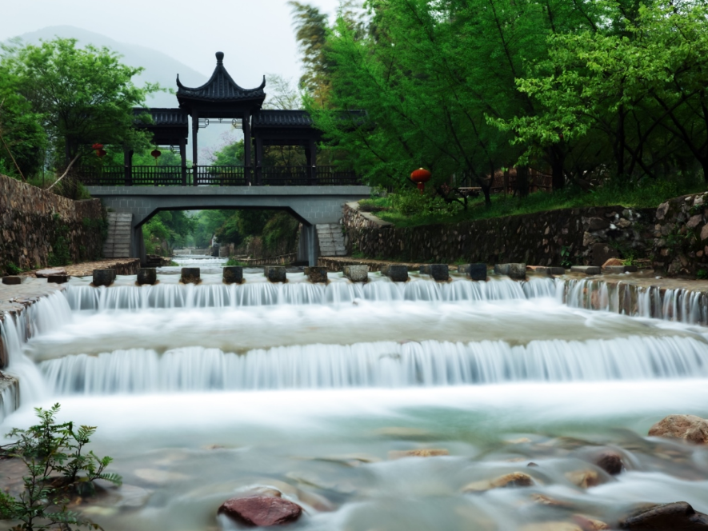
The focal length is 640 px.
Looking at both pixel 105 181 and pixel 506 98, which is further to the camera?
pixel 105 181

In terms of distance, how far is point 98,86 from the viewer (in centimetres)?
2072

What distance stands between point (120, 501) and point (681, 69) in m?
10.4

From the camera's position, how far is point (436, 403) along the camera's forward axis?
205 inches

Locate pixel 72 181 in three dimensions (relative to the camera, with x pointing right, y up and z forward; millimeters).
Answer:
(-8341, 2479, 19189)

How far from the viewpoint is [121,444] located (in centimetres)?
416

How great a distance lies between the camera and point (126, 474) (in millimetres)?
3524

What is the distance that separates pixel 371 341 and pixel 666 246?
501cm

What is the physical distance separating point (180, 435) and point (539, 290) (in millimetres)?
6256

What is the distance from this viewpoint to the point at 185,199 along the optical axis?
2400cm

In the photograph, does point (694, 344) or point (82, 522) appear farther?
point (694, 344)

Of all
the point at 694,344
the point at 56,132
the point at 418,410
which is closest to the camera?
the point at 418,410

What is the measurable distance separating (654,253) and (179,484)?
808 cm

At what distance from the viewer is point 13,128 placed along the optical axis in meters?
14.7

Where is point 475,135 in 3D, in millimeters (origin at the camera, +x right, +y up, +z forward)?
(2837, 3030, 14878)

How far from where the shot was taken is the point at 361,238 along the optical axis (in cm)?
2208

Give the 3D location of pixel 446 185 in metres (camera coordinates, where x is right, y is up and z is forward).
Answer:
(2.69, 2.33, 18.66)

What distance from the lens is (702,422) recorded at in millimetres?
3911

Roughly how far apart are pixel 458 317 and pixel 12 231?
323 inches

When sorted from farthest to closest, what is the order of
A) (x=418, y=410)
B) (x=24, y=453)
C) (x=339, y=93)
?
(x=339, y=93) > (x=418, y=410) > (x=24, y=453)

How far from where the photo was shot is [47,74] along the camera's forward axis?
808 inches

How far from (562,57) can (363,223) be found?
11361 millimetres

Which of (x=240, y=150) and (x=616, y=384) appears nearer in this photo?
(x=616, y=384)
